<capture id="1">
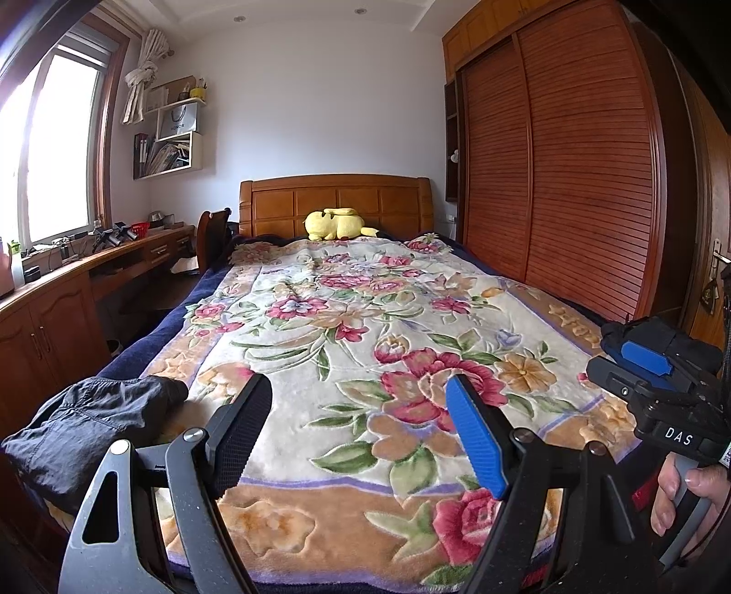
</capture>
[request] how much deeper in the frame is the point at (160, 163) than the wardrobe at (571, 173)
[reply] The point at (160, 163) is 2.4 feet farther back.
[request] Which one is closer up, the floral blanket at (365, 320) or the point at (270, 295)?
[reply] It's the floral blanket at (365, 320).
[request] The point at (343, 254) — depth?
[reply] Around 5.2 feet.
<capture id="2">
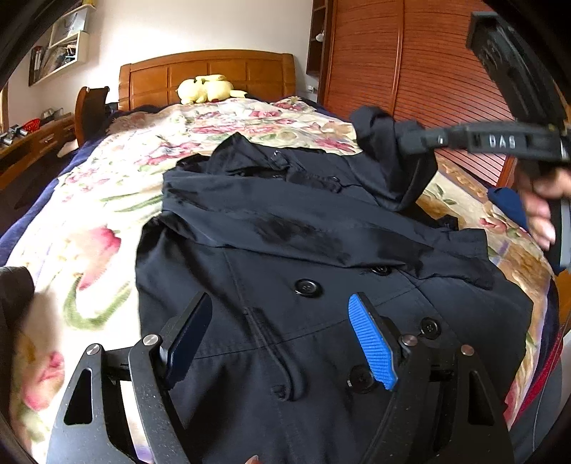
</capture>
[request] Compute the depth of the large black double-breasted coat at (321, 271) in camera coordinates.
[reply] Close to 0.7 feet.
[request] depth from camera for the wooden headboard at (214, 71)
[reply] Looks like 4.1 feet.
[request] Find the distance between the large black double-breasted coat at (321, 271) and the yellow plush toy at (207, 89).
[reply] My estimate is 4.8 feet.
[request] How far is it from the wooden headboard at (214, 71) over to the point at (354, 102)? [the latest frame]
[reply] Estimated: 3.4 feet.
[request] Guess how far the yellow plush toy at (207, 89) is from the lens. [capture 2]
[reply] About 3.7 feet from the camera.
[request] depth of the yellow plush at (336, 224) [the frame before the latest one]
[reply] 5.7 feet from the camera.
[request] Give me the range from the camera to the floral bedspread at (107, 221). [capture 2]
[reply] 0.9 feet, roughly.
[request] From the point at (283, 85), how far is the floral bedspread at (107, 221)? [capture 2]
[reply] 5.9 feet or so.
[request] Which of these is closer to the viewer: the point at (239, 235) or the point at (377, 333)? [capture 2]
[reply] It's the point at (377, 333).
